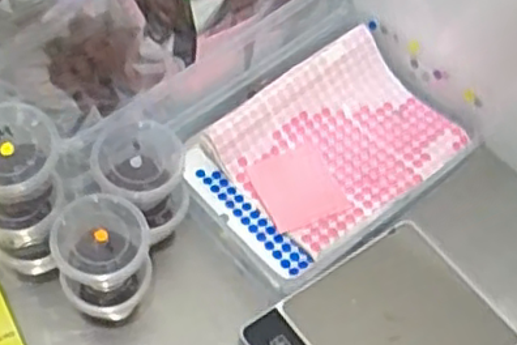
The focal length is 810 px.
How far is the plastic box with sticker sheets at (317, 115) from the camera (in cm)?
76.6
